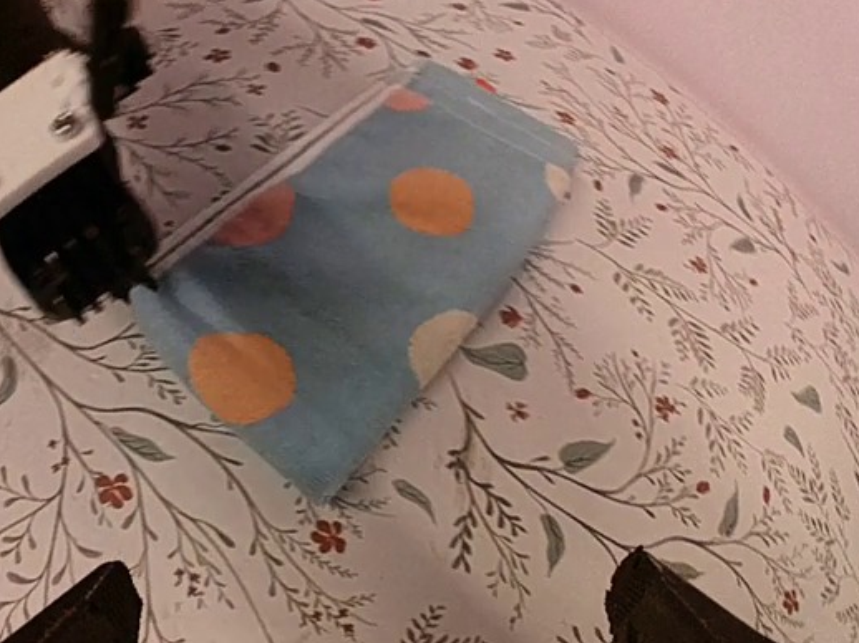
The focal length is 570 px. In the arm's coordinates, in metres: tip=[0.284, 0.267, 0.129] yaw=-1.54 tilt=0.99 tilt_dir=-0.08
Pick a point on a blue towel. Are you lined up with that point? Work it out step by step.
Blue towel: pixel (322, 307)
Going straight down, the gripper lands at: (323, 605)
Error right in the image ≈ -0.003 m
Error up in the image ≈ 0.124 m
Image right, in the arm's axes = (cos(yaw), sin(yaw)) = (cos(-1.54), sin(-1.54)) = (0.031, -1.000)
Image up, in the arm's axes = (-sin(yaw), cos(yaw)) = (1.000, 0.031)
Move = error right × image right + error up × image up = -0.003 × (0.031, -1.000) + 0.124 × (1.000, 0.031) = (0.124, 0.007) m
New position = tip + move = (0.284, 0.267) + (0.124, 0.007) = (0.408, 0.274) m
Distance to move = √(0.124² + 0.007²) = 0.124 m
Lined up (within 0.02 m)? 0.124 ≥ 0.02, so no
